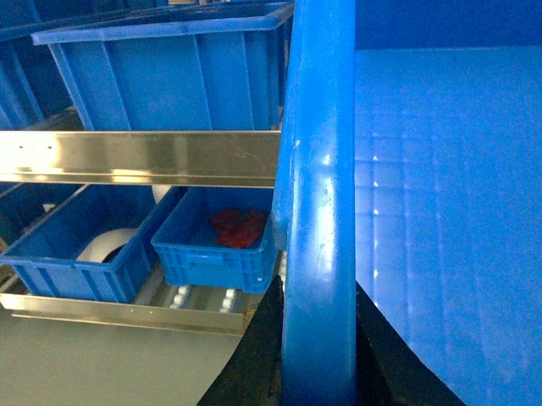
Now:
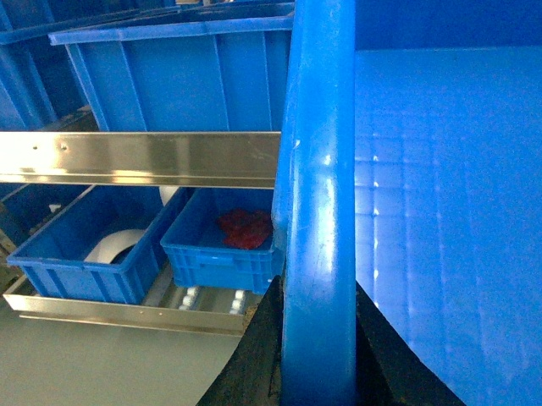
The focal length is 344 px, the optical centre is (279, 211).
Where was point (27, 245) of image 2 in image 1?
[18, 244]
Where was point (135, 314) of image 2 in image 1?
[127, 312]
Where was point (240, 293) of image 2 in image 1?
[231, 291]
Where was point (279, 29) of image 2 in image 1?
[259, 29]
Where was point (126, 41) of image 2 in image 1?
[108, 41]
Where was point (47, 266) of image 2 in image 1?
[38, 264]
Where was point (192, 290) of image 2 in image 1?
[183, 289]
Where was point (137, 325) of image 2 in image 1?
[129, 323]
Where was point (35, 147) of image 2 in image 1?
[20, 146]
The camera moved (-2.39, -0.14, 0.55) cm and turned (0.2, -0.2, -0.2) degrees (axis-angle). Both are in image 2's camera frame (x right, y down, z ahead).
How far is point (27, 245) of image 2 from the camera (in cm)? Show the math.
Same point in image 1: (18, 244)
Lens distortion: small
Corrected for the turn = (18, 244) rotated by (-0.2, 0.2, 0.2) degrees = (20, 244)
Disparity in x = 20 - 27 = -7 px, too small to triangulate
Estimated depth ≈ 95.1 cm
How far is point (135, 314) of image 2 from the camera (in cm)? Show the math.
Same point in image 1: (127, 312)
Lens distortion: small
Corrected for the turn = (127, 312) rotated by (-0.2, 0.2, 0.2) degrees = (128, 313)
Disparity in x = 128 - 135 = -7 px, too small to triangulate
Estimated depth ≈ 95.8 cm
